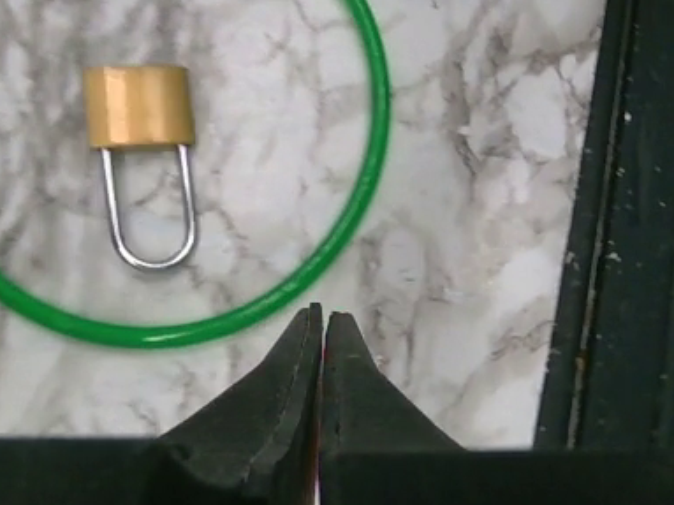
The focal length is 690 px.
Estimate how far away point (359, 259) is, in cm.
39.0
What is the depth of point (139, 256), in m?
0.378
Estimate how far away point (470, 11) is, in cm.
42.6
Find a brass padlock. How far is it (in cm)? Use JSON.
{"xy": [136, 104], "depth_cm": 37.0}
